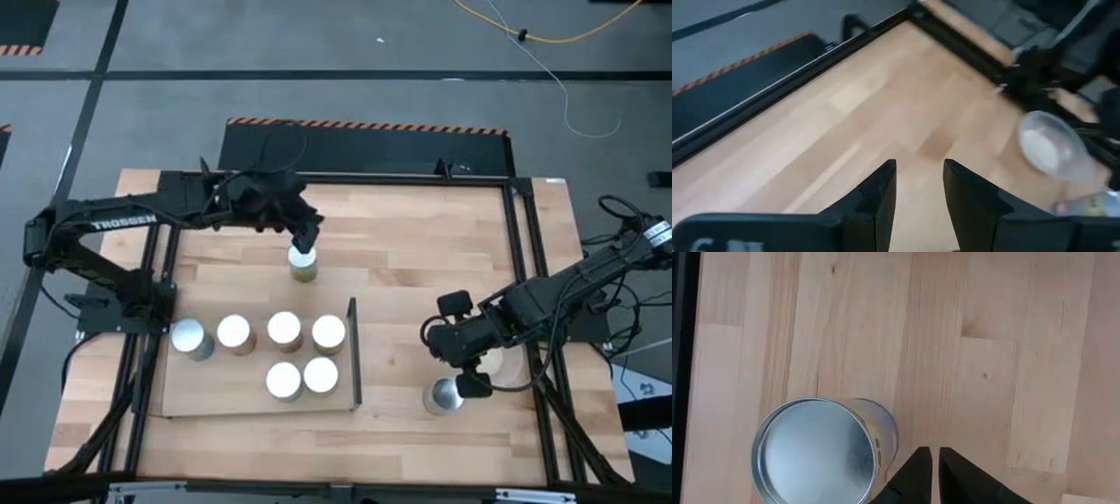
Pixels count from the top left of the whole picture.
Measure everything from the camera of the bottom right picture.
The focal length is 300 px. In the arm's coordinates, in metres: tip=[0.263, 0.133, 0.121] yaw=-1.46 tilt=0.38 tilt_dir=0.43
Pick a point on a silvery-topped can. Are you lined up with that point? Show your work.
Silvery-topped can: pixel (814, 460)
Where the gripper would land: (943, 435)
Offset right in the image: about -0.065 m
Offset up in the image: about -0.007 m
Image right, in the arm's axes = (cos(yaw), sin(yaw)) = (cos(-1.46), sin(-1.46)) = (0.111, -0.994)
Image up, in the arm's axes = (-sin(yaw), cos(yaw)) = (0.994, 0.111)
Move = offset right * image right + offset up * image up = -0.065 * (0.111, -0.994) + (-0.007) * (0.994, 0.111) = (-0.014, 0.064) m
Target = tip + move = (0.263, 0.133) + (-0.014, 0.064) = (0.249, 0.197) m
Length of the move = sqrt((-0.014)^2 + 0.064^2) = 0.066 m
Lined up (within 0.02 m)? 0.066 >= 0.02, so no
